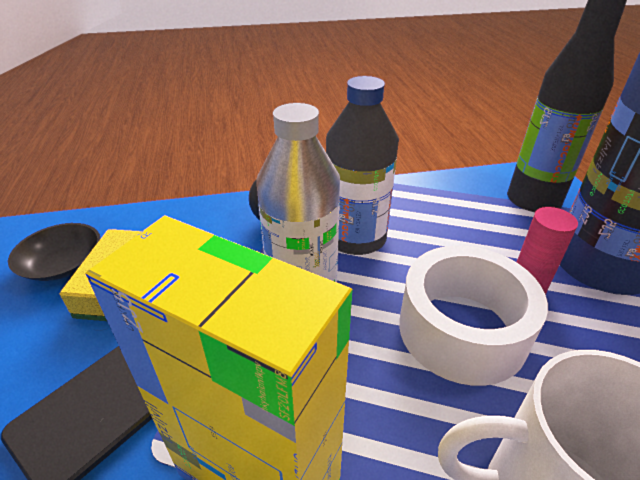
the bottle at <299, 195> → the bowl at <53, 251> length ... 28.6 cm
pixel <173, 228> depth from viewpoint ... 18.7 cm
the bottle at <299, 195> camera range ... 30.3 cm
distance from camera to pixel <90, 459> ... 27.8 cm
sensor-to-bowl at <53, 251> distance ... 43.9 cm
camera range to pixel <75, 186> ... 212.5 cm
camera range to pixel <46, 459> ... 27.8 cm
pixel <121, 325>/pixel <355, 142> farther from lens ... pixel <355, 142>
